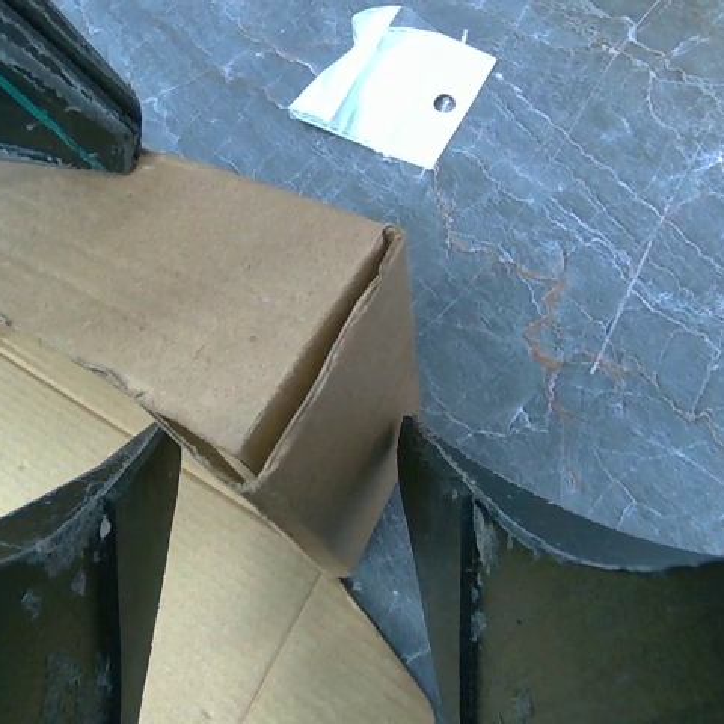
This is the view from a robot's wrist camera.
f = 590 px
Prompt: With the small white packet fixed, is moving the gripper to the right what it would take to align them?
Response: yes

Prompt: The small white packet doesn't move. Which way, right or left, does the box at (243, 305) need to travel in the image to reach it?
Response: right

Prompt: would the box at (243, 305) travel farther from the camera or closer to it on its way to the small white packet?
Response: farther

